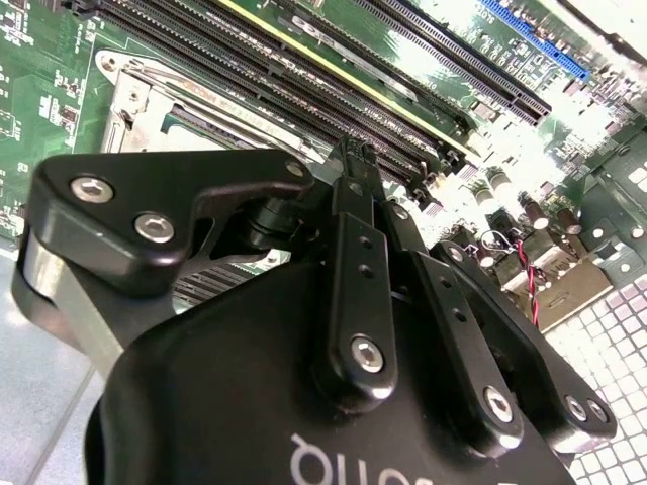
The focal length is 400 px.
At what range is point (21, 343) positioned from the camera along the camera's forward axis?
0.591ft

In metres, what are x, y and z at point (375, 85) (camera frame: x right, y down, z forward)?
(0.020, -0.057, 0.146)

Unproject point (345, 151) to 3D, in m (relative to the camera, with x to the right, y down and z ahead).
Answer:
(0.009, -0.034, 0.151)

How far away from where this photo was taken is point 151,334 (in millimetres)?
63

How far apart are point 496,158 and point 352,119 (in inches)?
2.50

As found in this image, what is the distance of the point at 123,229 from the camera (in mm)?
71

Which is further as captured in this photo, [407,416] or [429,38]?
[429,38]

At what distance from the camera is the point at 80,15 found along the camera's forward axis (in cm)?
12.5

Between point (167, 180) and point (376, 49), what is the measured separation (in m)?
0.094

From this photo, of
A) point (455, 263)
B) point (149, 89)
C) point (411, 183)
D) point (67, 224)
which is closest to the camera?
point (67, 224)

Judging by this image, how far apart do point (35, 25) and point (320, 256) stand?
0.441ft

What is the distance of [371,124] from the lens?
0.157 m

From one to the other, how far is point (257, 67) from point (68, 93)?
0.077 m

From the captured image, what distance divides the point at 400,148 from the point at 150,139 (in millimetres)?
101

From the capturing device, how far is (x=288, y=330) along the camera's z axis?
7.5cm

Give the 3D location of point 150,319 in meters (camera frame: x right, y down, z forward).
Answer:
(-0.031, 0.014, 0.073)

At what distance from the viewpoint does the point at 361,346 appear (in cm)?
7.0

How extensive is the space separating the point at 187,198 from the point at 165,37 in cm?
8.6

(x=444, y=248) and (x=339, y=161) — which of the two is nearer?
(x=444, y=248)

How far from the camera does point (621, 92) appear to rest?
147 millimetres

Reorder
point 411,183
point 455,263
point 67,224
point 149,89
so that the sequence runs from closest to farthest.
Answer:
point 67,224
point 455,263
point 149,89
point 411,183

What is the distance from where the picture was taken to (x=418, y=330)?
9.3cm

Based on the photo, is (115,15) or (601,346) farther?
(601,346)
